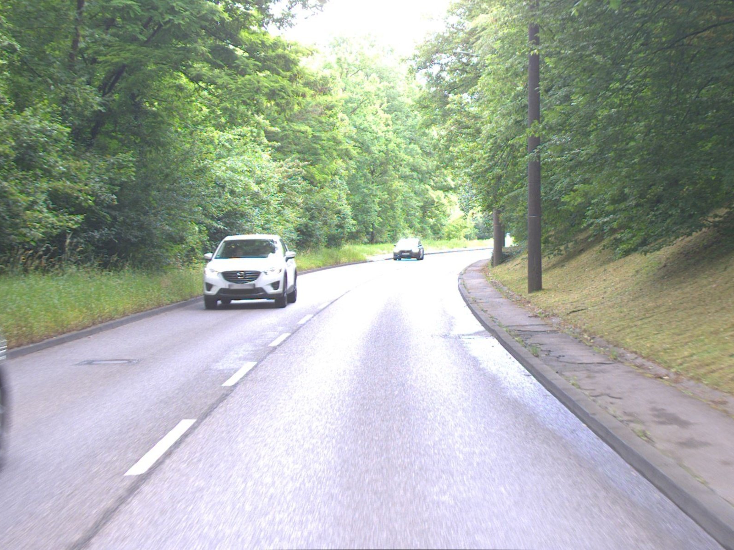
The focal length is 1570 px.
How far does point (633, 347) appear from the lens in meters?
19.4

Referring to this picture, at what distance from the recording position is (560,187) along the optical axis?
144 ft

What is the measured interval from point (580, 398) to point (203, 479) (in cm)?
498

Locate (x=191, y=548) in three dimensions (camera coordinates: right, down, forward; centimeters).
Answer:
(-88, 136, 786)

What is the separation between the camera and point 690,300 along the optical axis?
23.0 meters

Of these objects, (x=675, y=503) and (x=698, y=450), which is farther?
(x=698, y=450)

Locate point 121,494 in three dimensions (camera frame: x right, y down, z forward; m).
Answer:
(-1.47, 1.31, 9.43)

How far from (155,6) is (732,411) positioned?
24.6 metres

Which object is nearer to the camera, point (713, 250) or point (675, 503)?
point (675, 503)

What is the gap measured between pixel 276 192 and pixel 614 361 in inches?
1565

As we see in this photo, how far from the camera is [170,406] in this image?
14568 millimetres

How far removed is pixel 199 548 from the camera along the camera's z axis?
787cm

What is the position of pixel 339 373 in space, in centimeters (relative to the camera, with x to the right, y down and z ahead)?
(-31, 112, 1804)

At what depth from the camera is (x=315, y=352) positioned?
69.5ft

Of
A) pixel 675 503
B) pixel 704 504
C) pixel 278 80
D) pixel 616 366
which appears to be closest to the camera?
pixel 704 504

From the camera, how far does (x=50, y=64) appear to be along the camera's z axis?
3296cm

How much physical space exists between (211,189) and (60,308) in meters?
21.9

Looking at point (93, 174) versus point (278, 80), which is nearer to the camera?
point (93, 174)

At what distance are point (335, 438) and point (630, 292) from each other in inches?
695

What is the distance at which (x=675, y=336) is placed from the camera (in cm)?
1908

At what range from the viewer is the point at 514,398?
50.0ft

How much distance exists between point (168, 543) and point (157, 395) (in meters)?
7.59

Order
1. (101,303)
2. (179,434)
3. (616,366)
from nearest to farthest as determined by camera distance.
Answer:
(179,434)
(616,366)
(101,303)
